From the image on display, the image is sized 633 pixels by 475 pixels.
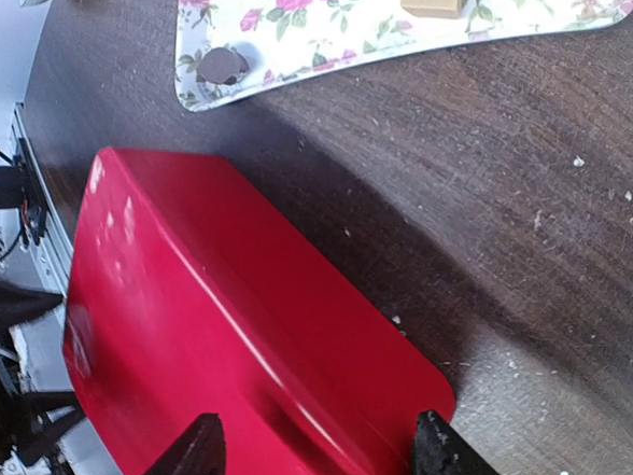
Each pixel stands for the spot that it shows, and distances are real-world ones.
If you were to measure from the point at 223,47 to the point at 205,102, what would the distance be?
2.9 cm

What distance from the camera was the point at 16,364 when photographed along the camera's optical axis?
102.02 inches

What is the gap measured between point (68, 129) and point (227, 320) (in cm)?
34.2

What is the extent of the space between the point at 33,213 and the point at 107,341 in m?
0.357

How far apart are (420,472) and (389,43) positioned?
0.478 feet

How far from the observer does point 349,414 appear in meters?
0.093

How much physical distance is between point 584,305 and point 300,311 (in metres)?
0.099

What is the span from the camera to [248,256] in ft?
0.419

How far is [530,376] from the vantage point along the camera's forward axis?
0.372 feet

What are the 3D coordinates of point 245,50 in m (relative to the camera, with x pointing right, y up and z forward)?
(-0.035, 0.094, 0.166)

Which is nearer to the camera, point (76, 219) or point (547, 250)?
point (547, 250)

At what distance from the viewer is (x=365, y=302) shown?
145mm

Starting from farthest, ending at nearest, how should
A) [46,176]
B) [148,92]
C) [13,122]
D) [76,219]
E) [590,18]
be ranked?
[13,122], [46,176], [76,219], [148,92], [590,18]

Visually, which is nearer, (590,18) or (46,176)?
(590,18)

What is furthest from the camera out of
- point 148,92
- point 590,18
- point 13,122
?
point 13,122

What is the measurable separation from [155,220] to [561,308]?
0.145 metres

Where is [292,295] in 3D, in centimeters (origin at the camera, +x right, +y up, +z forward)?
(-0.8, -2.0, 12.3)

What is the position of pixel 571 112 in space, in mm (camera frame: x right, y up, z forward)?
(86, 42, 98)

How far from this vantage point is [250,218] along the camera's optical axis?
0.149 metres

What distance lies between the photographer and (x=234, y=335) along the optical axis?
10.1 cm

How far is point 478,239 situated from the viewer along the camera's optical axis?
4.79 inches

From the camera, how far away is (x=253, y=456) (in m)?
0.101

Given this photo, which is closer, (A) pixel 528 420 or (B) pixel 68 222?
(A) pixel 528 420
